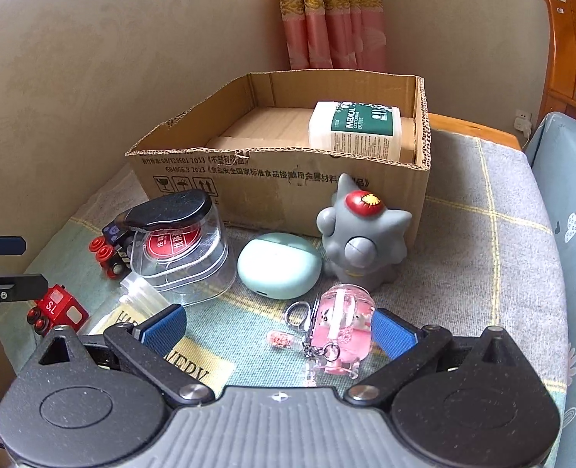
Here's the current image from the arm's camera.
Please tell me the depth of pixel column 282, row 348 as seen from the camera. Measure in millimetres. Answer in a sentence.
Pixel column 282, row 348 has a depth from the camera of 171 millimetres.
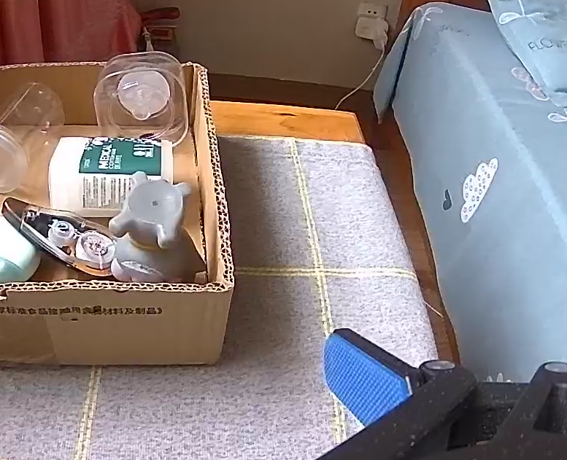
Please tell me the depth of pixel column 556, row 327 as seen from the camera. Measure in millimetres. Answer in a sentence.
Pixel column 556, row 327 has a depth from the camera of 662 millimetres.
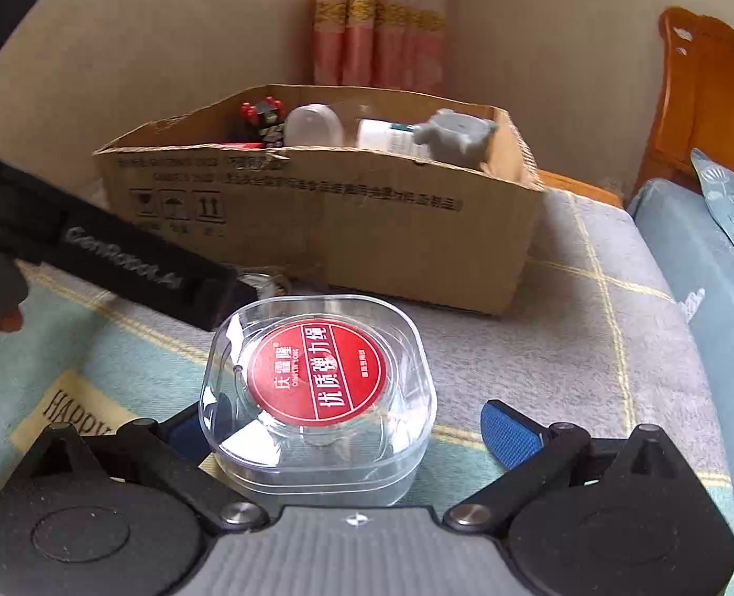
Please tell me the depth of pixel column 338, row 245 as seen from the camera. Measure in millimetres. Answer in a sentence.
Pixel column 338, row 245 has a depth from the camera of 195 millimetres.
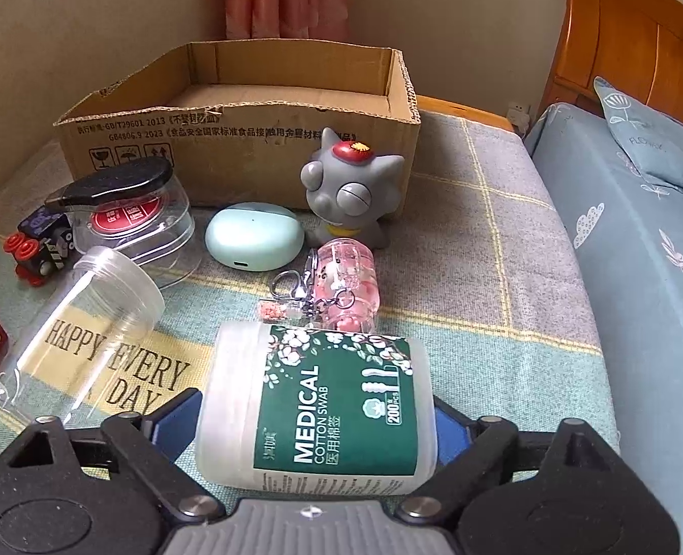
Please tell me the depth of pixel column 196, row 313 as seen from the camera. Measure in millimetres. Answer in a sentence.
Pixel column 196, row 313 has a depth from the camera of 198 millimetres.
